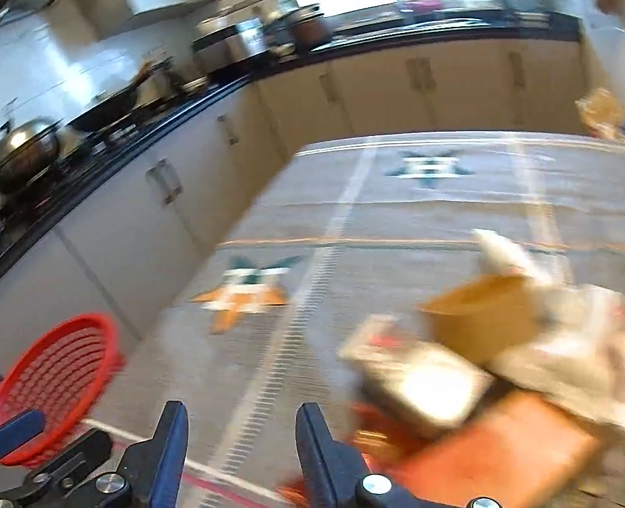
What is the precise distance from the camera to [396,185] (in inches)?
16.72

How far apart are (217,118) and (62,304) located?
902mm

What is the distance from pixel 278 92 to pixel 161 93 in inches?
24.25

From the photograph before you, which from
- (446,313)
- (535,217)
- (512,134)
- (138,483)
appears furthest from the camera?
(512,134)

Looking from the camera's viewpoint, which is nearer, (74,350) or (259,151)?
(74,350)

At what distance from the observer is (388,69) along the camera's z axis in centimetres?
135.4

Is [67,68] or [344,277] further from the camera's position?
[67,68]

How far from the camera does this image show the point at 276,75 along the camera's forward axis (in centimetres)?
151.8

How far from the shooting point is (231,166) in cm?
140.8

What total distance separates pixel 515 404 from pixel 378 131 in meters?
1.524

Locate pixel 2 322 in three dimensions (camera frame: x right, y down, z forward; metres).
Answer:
(-0.676, 0.126, 0.603)

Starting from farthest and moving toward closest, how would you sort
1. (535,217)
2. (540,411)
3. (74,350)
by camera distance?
(74,350), (535,217), (540,411)

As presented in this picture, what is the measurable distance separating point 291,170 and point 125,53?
63.28 inches

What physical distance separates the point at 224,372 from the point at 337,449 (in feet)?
0.621

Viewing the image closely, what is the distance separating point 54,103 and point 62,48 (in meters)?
0.302

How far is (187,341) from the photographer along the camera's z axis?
0.296m

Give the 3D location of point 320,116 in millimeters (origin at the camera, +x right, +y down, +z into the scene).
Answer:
(55, -608, 1585)

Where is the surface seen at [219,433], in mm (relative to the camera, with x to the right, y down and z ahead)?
(-58, 116, 217)

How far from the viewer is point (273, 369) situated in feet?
0.826

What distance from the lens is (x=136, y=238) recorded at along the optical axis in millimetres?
988

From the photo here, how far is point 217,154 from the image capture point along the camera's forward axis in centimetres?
133.0

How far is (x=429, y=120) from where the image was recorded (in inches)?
55.91
